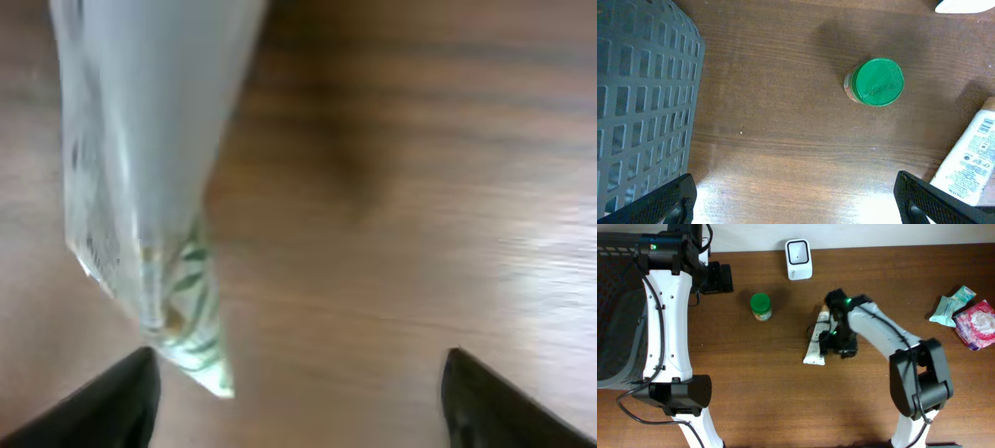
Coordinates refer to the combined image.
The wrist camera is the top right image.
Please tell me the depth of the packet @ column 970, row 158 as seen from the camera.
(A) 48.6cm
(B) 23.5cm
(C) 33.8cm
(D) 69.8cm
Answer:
C
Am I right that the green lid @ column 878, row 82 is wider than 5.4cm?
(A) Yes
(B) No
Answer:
A
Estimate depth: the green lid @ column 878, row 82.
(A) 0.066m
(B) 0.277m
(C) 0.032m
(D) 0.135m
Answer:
B
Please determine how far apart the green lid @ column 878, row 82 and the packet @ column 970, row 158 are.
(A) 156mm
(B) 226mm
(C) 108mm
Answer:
B
